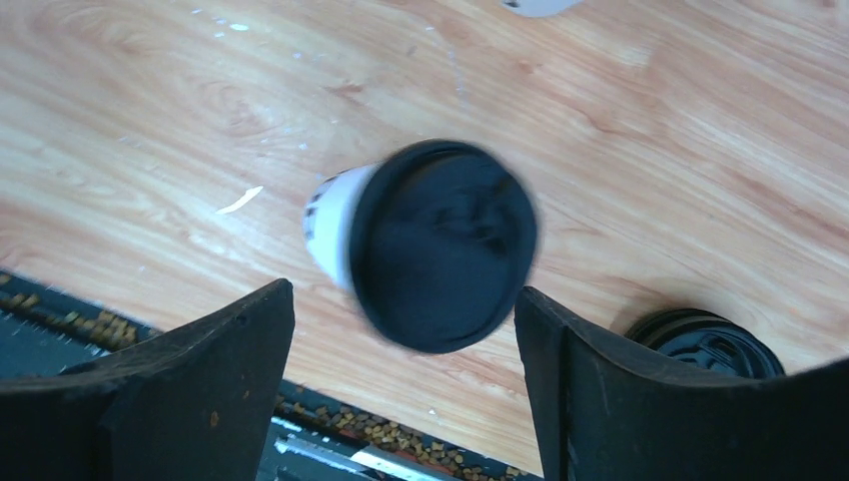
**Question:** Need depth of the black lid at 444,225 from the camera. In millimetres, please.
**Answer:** 163

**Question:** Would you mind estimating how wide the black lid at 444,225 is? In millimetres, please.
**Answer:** 76

